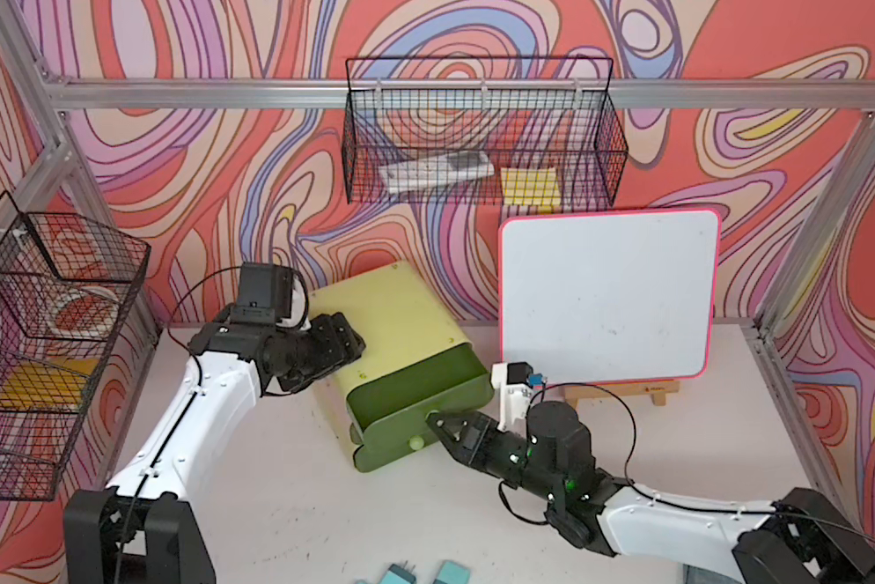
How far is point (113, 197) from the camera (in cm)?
104.0
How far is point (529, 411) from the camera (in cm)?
71.7
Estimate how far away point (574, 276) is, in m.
0.999
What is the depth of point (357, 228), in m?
1.106
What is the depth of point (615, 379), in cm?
105.8
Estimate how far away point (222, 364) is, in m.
0.609
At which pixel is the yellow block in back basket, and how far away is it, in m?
(547, 197), 0.847 m
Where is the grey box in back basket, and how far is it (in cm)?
(426, 172), 90.1 cm
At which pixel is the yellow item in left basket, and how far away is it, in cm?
(60, 383), 72.4 cm
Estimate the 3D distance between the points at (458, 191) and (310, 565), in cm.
63.8
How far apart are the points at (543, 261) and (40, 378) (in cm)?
69.4
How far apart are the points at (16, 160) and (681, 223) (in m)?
0.957
